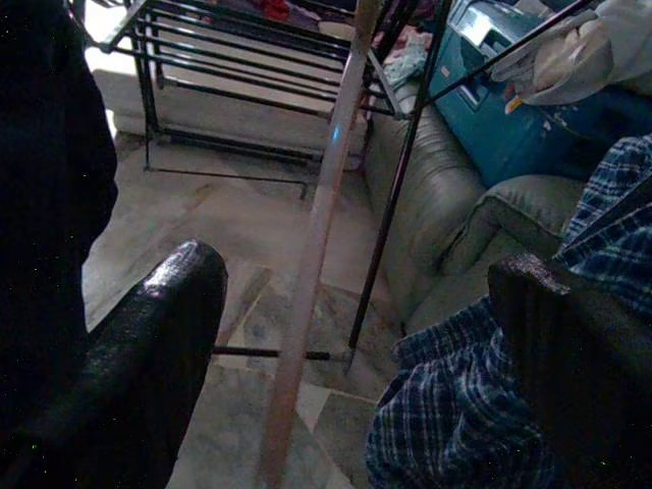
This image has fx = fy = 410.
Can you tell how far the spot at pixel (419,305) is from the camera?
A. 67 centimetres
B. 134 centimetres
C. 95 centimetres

C

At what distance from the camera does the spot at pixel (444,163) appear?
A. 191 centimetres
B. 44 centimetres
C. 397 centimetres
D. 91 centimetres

D

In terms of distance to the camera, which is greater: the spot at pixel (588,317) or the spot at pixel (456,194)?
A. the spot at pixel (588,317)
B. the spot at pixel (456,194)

B

